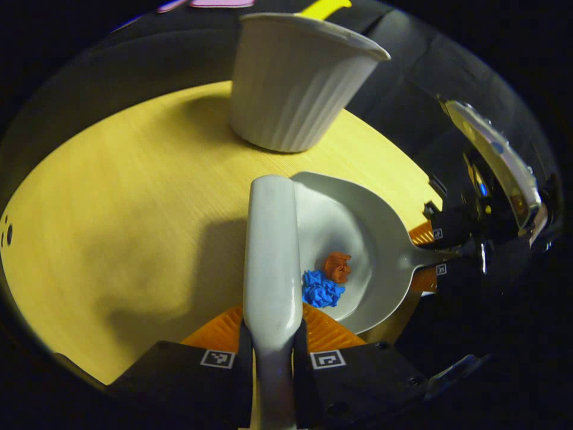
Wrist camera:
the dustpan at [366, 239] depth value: 22.2 cm
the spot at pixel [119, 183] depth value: 18.5 cm
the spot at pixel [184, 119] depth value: 27.4 cm
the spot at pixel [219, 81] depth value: 36.6 cm
